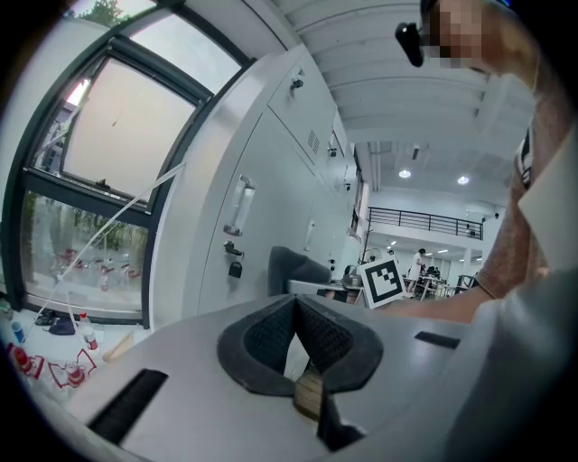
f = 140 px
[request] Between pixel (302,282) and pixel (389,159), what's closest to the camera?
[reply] It's pixel (302,282).
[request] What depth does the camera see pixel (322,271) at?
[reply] I'd say 9.6 inches.
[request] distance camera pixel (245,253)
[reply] About 10.3 inches.
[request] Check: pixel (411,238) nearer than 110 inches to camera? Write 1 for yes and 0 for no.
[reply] 0
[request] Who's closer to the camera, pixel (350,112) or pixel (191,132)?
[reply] It looks like pixel (191,132) is nearer.
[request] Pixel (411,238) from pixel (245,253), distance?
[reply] It's about 286.5 inches.
